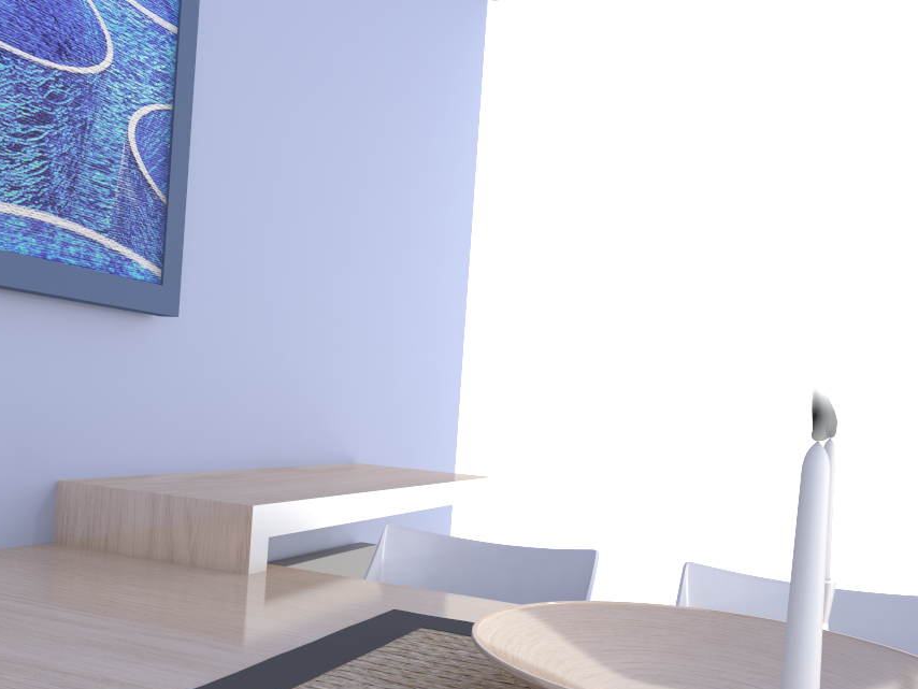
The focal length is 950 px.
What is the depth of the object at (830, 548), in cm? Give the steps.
Edge pixels: (831, 438), (828, 628)
Real span: about 25.6 cm
Span in the image = sqrt((831 - 828)^2 + (628 - 438)^2) = 190 px
Depth = focal length * real span / span in the image = 950 * 25.6 / 190 = 128.0 cm
